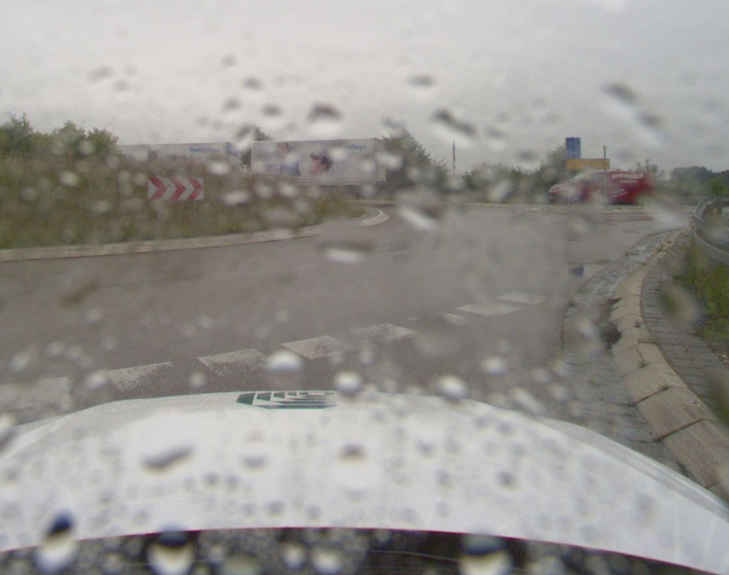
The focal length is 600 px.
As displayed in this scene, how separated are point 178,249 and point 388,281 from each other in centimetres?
493

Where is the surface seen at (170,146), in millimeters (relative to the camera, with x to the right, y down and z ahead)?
(-11862, -8303, 34287)

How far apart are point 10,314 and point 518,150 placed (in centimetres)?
2377

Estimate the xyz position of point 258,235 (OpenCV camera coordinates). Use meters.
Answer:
(-2.35, -1.12, 12.91)

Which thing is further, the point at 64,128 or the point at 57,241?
the point at 64,128

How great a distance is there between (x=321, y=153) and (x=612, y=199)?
14.9 meters

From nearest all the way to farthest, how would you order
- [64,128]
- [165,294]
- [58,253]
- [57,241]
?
[165,294]
[58,253]
[57,241]
[64,128]

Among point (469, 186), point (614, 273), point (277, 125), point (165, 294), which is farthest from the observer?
point (469, 186)

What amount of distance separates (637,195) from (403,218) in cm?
1689

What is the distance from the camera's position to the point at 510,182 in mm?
47961

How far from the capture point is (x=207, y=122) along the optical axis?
13273 millimetres

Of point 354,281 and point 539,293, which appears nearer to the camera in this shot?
point 539,293

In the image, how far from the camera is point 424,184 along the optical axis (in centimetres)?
4232

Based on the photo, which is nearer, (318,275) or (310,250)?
(318,275)

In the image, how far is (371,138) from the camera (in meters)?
31.5

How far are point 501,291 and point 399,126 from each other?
37.5 meters

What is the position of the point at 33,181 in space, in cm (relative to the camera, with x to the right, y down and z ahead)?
(-867, -262, 1436)

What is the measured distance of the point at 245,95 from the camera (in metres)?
13.3

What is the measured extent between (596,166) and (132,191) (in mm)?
20432

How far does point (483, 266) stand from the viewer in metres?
9.54

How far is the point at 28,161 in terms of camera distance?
16.2 meters

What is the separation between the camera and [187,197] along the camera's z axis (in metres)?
13.5

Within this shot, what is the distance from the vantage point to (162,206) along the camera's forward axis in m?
14.7
